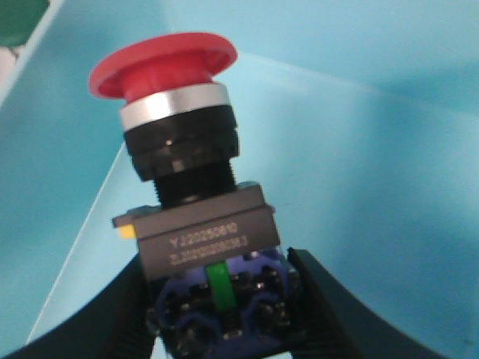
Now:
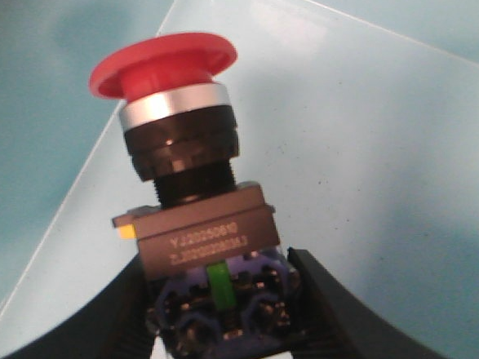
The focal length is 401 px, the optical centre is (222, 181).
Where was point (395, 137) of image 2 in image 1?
[351, 161]
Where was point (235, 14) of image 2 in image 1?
hidden
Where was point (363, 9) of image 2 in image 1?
[315, 60]
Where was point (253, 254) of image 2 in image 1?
moved
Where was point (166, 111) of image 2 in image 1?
moved
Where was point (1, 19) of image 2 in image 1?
[28, 100]
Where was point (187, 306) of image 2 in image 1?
moved
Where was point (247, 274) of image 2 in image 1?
moved
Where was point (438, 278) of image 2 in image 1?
[398, 278]
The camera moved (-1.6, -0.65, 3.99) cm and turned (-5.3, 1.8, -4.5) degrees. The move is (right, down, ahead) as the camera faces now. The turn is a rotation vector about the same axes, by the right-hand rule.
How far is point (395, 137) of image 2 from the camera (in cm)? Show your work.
Match in image 1: (351, 161)
Lens distortion: small
With the camera's turn undone = (351, 161) rotated by (5.3, -1.8, 4.5) degrees = (341, 134)
Parallax in x = 341 - 395 = -54 px
Pixels from centre = 341 - 222 = 119 px
Depth = (focal length · move right - pixels from centre · move ahead) / parallax = (401 · (-1.6) - 119 · 3.99) / (-54) = (-641.6 - 474.81) / (-54) = -1116.41 / (-54) = 20.7 cm
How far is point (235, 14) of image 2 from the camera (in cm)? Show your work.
Match in image 1: hidden, so can't triangulate
Estimated depth ≈ 22.3 cm
